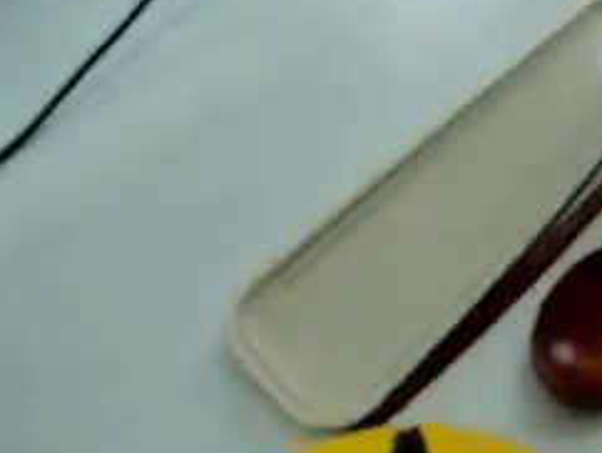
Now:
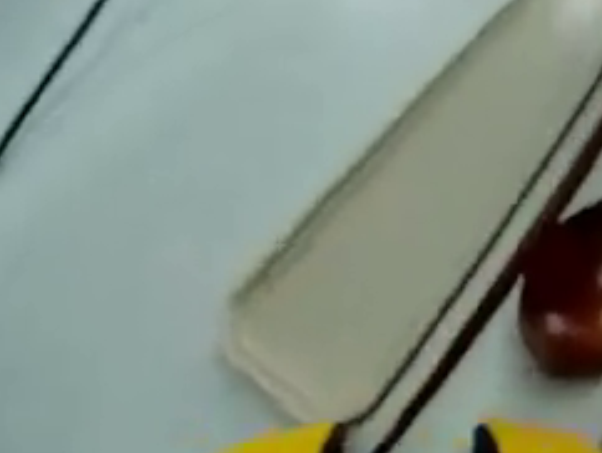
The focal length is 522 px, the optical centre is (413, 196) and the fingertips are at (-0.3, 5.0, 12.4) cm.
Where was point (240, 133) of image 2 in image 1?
[271, 134]
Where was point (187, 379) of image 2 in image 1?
[189, 373]
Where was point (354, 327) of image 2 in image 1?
[360, 335]
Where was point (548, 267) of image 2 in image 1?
[566, 296]
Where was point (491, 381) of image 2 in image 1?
[497, 404]
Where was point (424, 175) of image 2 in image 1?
[450, 192]
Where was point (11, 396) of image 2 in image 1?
[8, 366]
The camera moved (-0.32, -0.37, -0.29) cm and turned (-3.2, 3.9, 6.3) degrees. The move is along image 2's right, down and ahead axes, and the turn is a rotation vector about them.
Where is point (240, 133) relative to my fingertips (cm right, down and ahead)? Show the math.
Same point in image 1: (271, 134)
Lens distortion: too large to triangulate
Depth by eye ≈ 20.6 cm
Right of the camera ≈ -7.2 cm
Down from the camera ≈ -2.6 cm
From the fingertips = (right, down, depth) − fingertips = (-7.2, -2.6, 20.6) − (-0.3, 5.0, 12.4) = (-6.9, -7.6, 8.2) cm
Is that point where the fingertips would close? no
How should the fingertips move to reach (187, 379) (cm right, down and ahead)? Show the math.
Same point in image 1: (189, 373)
Lens distortion: too large to triangulate
Depth by eye ≈ 14.1 cm
Right of the camera ≈ -6.9 cm
Down from the camera ≈ 5.6 cm
From the fingertips = (right, down, depth) − fingertips = (-6.9, 5.6, 14.1) − (-0.3, 5.0, 12.4) = (-6.6, 0.6, 1.7) cm
Is that point where the fingertips would close? no
